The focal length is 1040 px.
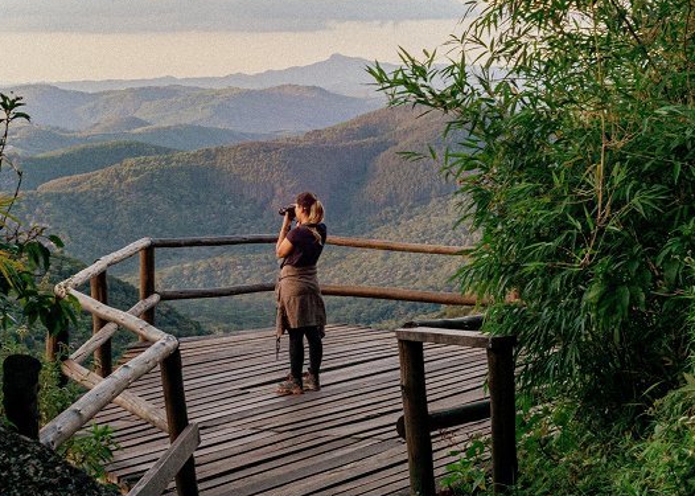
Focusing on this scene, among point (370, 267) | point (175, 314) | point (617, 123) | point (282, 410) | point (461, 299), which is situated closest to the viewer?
point (617, 123)

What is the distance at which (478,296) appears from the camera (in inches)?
189

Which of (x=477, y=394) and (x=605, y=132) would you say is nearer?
(x=605, y=132)

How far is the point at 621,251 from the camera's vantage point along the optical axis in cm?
402

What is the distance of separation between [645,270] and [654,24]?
1014 millimetres

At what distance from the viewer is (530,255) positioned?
428 centimetres

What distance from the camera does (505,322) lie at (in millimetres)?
4598

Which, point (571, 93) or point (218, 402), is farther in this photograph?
point (218, 402)

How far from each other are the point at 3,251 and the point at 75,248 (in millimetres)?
71369

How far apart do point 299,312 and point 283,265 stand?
13.7 inches

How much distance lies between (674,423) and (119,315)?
3.39 meters

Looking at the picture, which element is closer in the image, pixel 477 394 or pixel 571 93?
pixel 571 93

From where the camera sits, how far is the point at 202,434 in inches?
257

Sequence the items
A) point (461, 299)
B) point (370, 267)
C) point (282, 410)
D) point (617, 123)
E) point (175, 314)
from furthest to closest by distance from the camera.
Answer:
point (370, 267) > point (175, 314) > point (461, 299) > point (282, 410) > point (617, 123)

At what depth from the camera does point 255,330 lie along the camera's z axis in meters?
10.5

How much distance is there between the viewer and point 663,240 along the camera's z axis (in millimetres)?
4013

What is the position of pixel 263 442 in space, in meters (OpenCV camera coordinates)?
(-0.51, 1.18, 6.30)

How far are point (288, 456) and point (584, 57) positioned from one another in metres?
2.88

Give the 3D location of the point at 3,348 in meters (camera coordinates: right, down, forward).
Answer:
(-2.38, 0.69, 7.09)

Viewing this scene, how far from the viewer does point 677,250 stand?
379cm

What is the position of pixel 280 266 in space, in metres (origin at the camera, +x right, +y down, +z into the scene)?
(-0.47, 0.13, 7.38)

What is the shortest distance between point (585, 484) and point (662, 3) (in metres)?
1.95

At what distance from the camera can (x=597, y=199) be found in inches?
160
